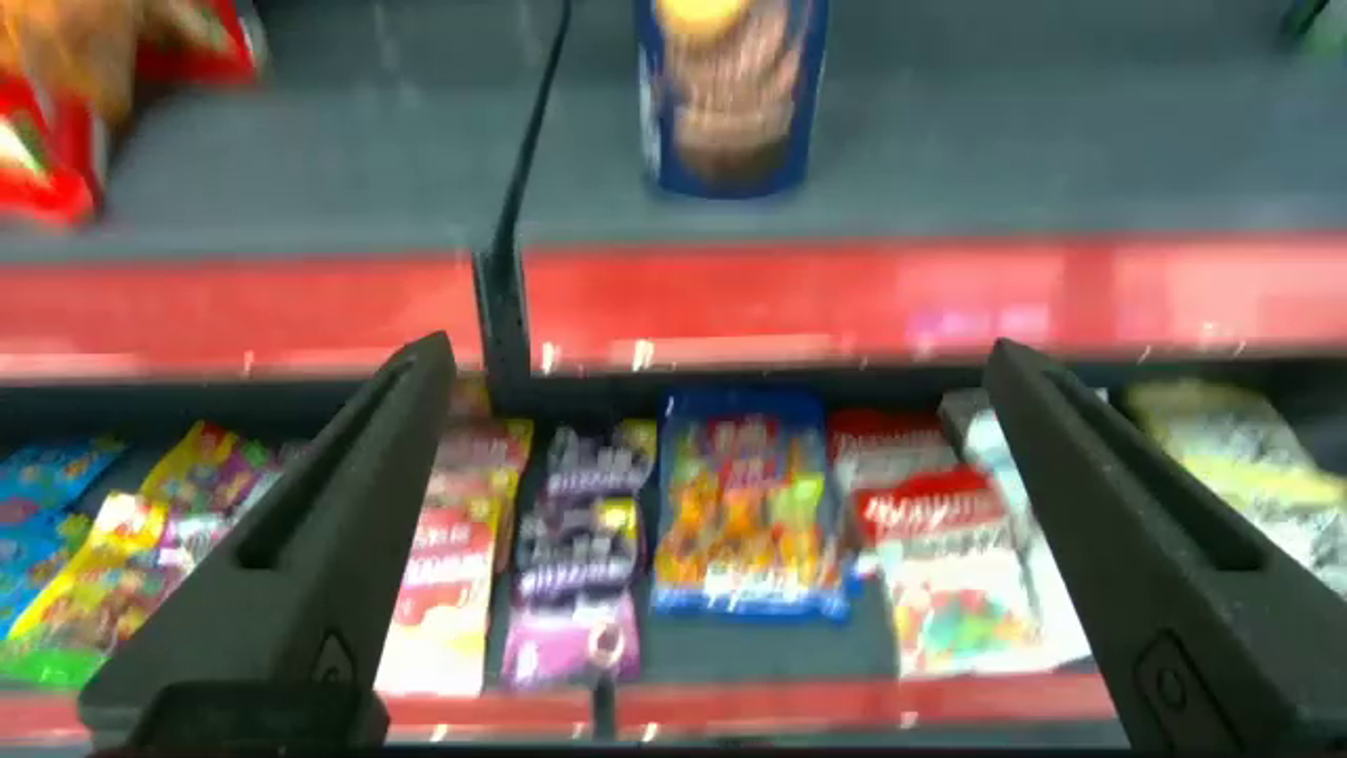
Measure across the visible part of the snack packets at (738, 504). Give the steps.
Physical size: about 15.7 cm
Edge pixels: (659, 504), (838, 504)
Size in the image = 838 - 659 = 179 px
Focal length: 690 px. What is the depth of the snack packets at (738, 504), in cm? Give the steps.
Depth = focal length * physical size / size in the image = 690 * 15.7 / 179 = 60.5 cm
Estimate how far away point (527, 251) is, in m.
0.240
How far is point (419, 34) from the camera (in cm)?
38.3
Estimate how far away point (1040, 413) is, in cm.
11.1
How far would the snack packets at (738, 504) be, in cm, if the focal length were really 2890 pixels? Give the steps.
Depth = focal length * physical size / size in the image = 2890 * 15.7 / 179 = 253.5 cm
